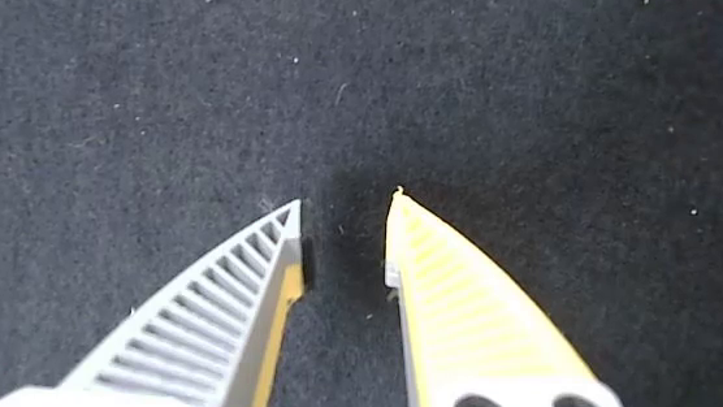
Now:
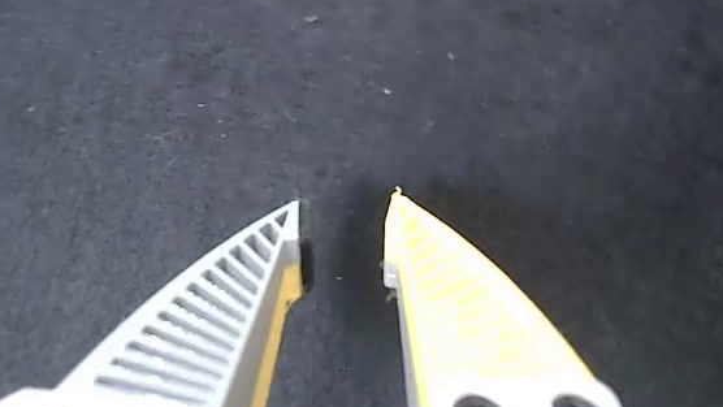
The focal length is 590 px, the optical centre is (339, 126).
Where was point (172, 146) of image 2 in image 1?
[95, 151]
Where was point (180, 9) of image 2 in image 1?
[79, 12]
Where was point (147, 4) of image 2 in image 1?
[46, 12]
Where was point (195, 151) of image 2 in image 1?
[119, 153]
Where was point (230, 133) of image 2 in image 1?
[150, 128]
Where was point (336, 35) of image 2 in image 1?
[238, 11]
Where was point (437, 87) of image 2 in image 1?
[348, 47]
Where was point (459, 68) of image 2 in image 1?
[367, 24]
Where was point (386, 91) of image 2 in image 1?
[298, 60]
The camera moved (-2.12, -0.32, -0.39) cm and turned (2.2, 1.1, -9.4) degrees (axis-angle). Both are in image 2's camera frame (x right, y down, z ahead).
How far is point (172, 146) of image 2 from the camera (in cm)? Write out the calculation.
Match in image 1: (95, 151)
Lens distortion: small
Corrected for the turn = (95, 151) rotated by (-2.2, -1.1, 9.4) degrees = (79, 132)
Shift in x = 79 - 172 = -93 px
Pixels from centre = 79 - 339 = -260 px
Depth = (focal length * move right - pixels from centre * move ahead) / shift = (590 * (-2.12) - (-260) * (-0.39)) / (-93) = (-1250.8 - 101.4) / (-93) = -1352.2 / (-93) = 14.5 cm
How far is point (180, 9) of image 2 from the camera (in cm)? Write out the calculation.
Match in image 1: (79, 12)
Lens distortion: small
Corrected for the turn = (79, 12) rotated by (-2.2, -1.1, 9.4) degrees = (88, -7)
Shift in x = 88 - 180 = -92 px
Pixels from centre = 88 - 339 = -251 px
Depth = (focal length * move right - pixels from centre * move ahead) / shift = (590 * (-2.12) - (-251) * (-0.39)) / (-92) = (-1250.8 - 97.89) / (-92) = -1348.69 / (-92) = 14.7 cm
